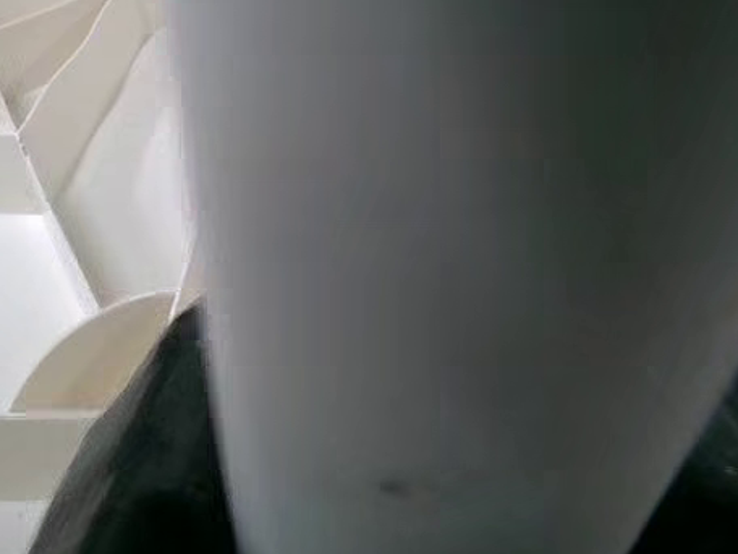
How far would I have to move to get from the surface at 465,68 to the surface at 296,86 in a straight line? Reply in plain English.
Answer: They're about 1.2 centimeters apart.
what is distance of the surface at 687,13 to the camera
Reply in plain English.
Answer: The surface at 687,13 sits about 4.2 centimeters away.
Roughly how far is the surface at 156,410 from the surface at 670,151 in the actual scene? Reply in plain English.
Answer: roughly 4.9 centimeters
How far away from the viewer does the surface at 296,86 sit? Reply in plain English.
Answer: Approximately 4.7 centimeters.
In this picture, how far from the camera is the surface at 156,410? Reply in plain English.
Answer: Close to 6.2 centimeters.
